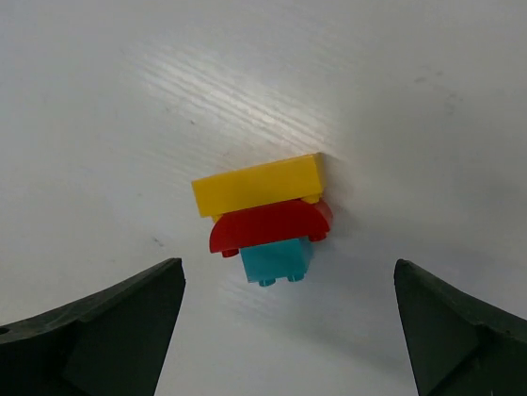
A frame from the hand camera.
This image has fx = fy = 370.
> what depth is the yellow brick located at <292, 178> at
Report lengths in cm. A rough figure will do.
18 centimetres
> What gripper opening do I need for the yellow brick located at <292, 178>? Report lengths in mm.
19 millimetres
